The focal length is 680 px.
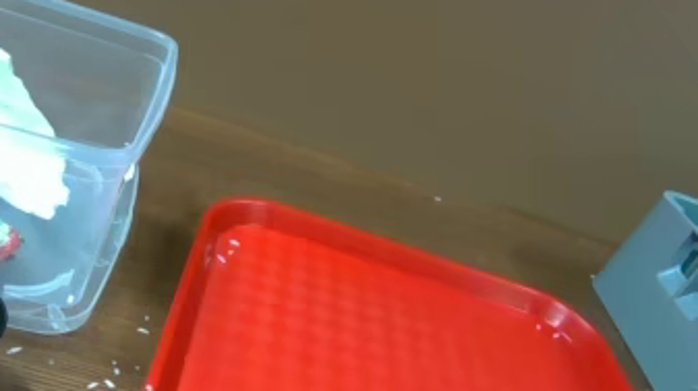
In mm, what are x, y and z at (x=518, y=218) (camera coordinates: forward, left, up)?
(670, -166, -23)

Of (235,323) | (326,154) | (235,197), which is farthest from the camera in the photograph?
(326,154)

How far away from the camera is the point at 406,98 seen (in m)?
0.61

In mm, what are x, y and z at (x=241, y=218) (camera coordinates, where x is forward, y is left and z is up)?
(460, 74, -16)

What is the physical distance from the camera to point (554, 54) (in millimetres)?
606

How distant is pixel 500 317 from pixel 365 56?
0.820 feet

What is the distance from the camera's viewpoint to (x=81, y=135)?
43.1cm

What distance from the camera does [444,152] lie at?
642mm

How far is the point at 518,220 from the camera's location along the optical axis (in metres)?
0.67

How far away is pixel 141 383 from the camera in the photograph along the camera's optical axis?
1.028ft

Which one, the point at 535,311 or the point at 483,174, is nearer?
the point at 535,311

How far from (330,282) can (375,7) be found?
0.25 metres

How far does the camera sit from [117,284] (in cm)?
36.7

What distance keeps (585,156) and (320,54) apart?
0.28m

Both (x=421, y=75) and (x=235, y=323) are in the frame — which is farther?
(x=421, y=75)

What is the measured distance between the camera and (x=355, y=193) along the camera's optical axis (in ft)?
1.91

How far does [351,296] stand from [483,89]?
0.874 ft

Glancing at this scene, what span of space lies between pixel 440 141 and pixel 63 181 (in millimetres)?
414

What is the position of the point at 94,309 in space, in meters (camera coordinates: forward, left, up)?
(0.343, 0.133, -0.060)

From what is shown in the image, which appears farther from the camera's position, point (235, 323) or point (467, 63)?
point (467, 63)

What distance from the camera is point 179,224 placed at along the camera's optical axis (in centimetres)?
44.1

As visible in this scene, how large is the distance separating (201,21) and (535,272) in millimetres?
353

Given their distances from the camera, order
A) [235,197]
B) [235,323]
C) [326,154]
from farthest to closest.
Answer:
[326,154] > [235,197] > [235,323]
